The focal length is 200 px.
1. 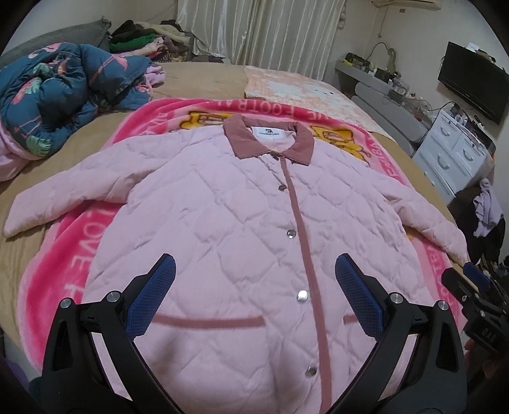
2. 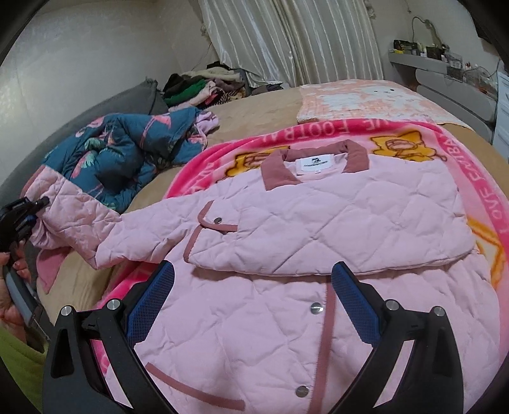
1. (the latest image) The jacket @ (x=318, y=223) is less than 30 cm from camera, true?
Yes
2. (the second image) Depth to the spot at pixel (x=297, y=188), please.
Around 31.3 cm.
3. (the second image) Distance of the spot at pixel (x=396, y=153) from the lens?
37.3 cm, roughly.
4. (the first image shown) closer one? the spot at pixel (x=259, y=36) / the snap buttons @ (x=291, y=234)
It looks like the snap buttons @ (x=291, y=234) is nearer.
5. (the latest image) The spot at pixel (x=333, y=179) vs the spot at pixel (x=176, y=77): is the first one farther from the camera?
No
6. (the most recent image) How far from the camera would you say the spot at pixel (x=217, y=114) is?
The spot at pixel (x=217, y=114) sits about 128.3 cm away.
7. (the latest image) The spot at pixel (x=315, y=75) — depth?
195.9 cm or so.
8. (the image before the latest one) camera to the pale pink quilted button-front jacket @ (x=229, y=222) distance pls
Its depth is about 28.7 cm.
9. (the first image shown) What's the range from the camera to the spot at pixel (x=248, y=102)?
It's 60.8 cm away.
